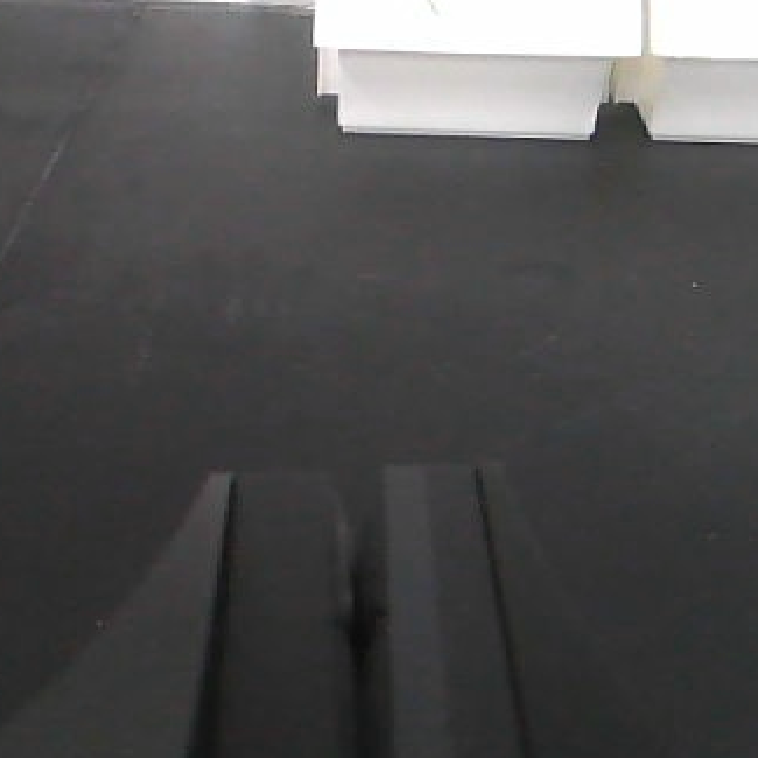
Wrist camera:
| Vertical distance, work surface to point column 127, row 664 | 17.4 cm. |
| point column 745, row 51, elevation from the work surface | 5.7 cm. |
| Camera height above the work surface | 24.0 cm. |
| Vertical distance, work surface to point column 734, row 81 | 3.8 cm. |
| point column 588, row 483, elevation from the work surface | 0.0 cm. |
